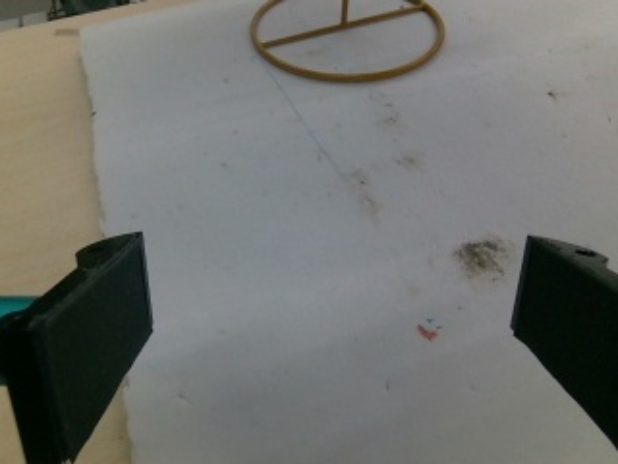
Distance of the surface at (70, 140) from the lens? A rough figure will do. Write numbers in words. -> Thirty centimetres.
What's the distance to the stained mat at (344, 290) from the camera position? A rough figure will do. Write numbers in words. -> Twenty-one centimetres.
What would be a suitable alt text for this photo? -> Two dark gripper jaws open above a stained white sheet, with a yellowish-brown ring-shaped frame at the far side.
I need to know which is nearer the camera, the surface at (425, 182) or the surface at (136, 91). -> The surface at (425, 182).
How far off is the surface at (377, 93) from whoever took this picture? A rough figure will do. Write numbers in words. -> Thirty-one centimetres.
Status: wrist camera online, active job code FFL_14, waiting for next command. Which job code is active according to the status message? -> FFL_14
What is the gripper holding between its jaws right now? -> Nothing, it's empty
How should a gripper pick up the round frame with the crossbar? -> Close the jaws gently across its thin rim or one of its bars, so it doesn't bend or slip.
